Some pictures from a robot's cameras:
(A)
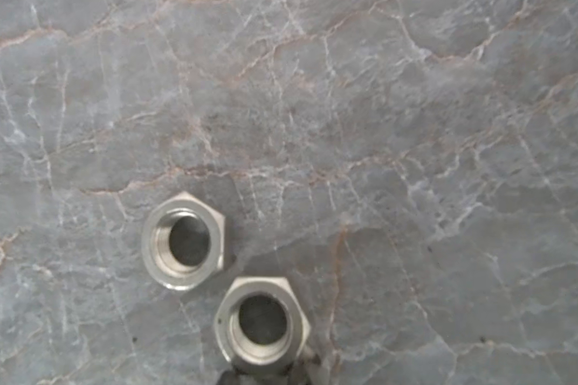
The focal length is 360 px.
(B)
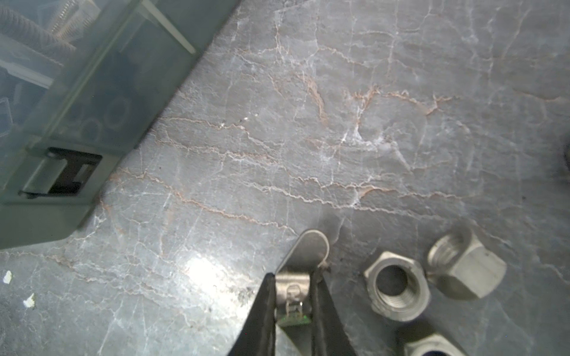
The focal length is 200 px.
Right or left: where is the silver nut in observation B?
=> right
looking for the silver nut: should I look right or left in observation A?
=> left
